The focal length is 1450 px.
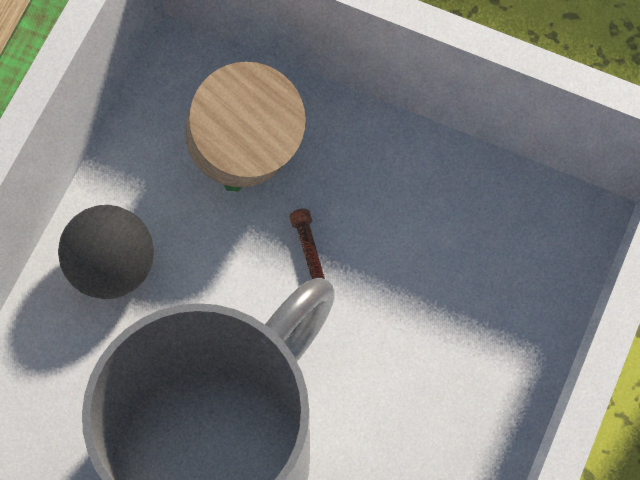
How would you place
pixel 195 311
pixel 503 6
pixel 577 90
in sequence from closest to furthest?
pixel 195 311
pixel 577 90
pixel 503 6

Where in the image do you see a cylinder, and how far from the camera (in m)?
(244, 124), 0.599 m

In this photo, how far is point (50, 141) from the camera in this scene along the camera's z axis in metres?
0.60

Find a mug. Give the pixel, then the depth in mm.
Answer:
(206,393), 606 mm

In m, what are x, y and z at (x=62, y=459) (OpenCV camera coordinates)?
(-0.106, 0.091, 0.600)

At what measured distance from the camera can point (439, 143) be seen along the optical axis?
0.65m

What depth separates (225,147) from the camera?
598mm

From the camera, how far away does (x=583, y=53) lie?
67.1cm

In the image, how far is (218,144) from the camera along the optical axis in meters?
0.60

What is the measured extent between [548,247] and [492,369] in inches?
2.41

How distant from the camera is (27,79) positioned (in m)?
0.58

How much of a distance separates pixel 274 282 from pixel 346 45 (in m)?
0.11

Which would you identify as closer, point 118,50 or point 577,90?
point 577,90

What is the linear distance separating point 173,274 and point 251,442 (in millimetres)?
83

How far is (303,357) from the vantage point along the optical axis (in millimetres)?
616

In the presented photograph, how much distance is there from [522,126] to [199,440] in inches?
7.53

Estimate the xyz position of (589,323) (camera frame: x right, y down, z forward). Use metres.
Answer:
(0.114, 0.035, 0.616)

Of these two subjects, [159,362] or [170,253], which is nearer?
[159,362]

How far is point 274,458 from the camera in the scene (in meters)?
0.60
